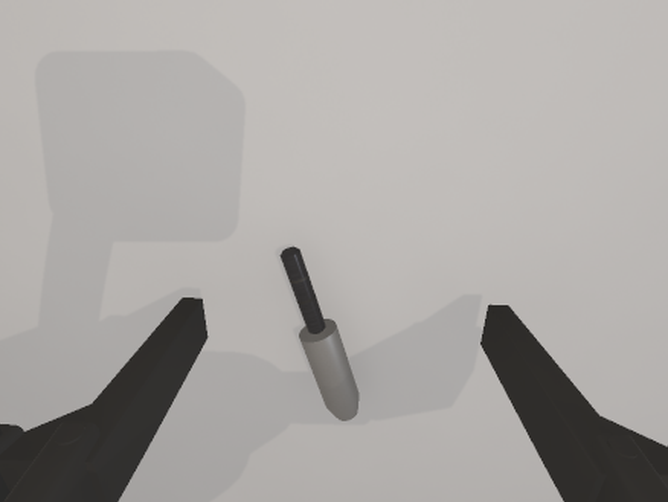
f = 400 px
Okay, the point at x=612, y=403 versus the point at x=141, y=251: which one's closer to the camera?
The point at x=141, y=251.
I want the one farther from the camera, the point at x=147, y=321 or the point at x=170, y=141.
The point at x=147, y=321.
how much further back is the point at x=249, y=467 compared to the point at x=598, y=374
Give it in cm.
About 2.3 centimeters.
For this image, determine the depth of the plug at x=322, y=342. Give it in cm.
About 12.8 centimeters.
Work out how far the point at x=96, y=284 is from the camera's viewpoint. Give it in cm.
About 13.7 centimeters.
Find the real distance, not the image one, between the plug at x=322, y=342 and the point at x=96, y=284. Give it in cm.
About 7.8 centimeters.
